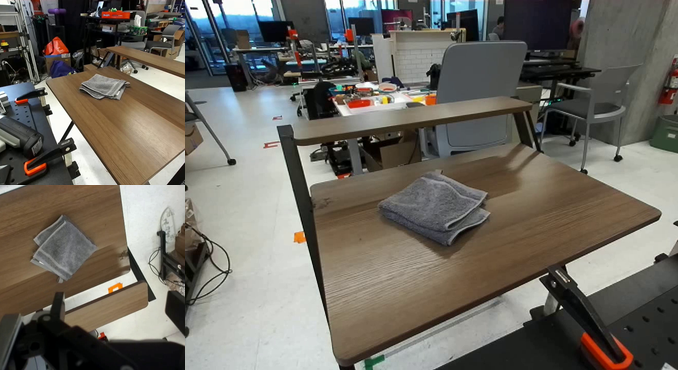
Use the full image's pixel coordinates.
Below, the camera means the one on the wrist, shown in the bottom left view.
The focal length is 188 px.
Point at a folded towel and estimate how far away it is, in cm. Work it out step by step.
Pixel: (67, 248)
Opposite edges: (41, 231), (78, 268)
Size in pixels = sqrt((78 - 41)^2 + (268 - 231)^2) = 52 px
Actual size: about 18.7 cm
Distance from the camera = focal length * actual size / size in pixels = 188 * 18.7 / 52 = 67.6 cm
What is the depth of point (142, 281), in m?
0.634
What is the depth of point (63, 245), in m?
0.631
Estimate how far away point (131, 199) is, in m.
1.357
